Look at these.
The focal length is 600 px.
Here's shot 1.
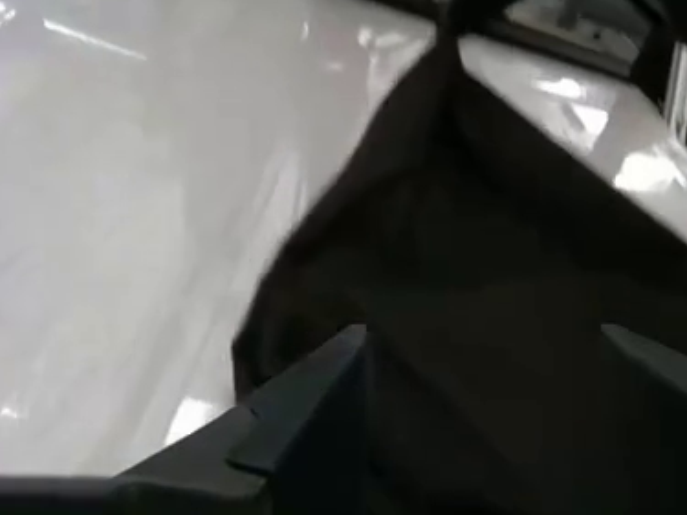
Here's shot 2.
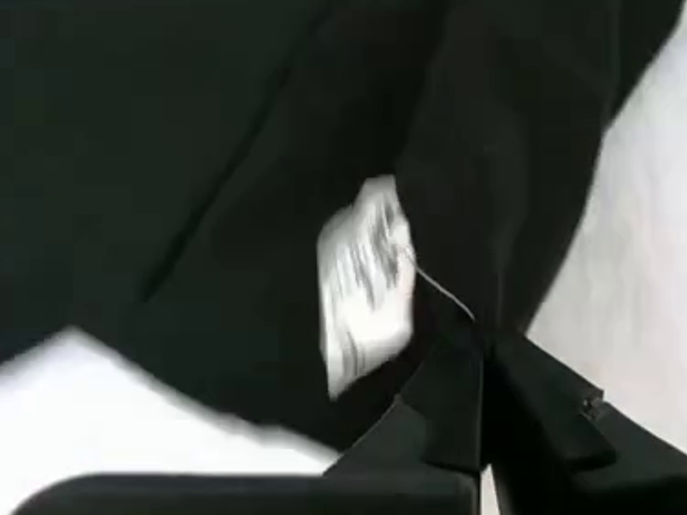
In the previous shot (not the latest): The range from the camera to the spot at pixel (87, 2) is 44.5 centimeters.
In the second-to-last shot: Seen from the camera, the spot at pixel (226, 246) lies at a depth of 27.8 centimeters.
